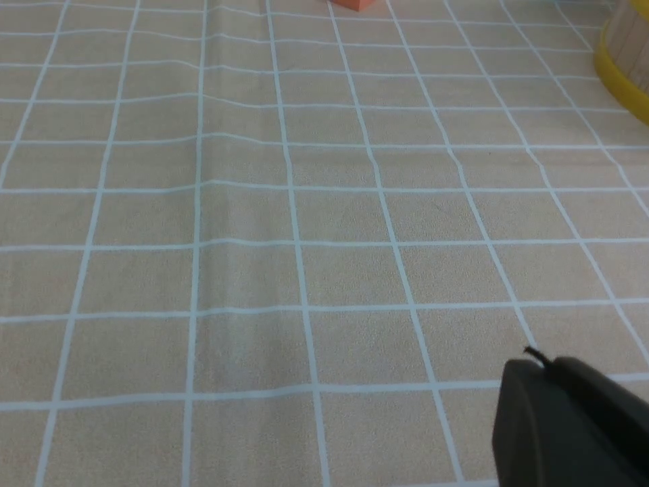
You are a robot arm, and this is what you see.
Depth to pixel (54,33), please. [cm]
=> 40.1 cm.
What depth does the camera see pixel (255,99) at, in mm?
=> 371 mm.
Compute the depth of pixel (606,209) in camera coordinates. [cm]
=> 33.1 cm.
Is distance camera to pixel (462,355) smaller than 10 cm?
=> No.
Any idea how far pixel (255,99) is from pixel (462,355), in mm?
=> 203 mm.
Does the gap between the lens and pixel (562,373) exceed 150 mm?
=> No.
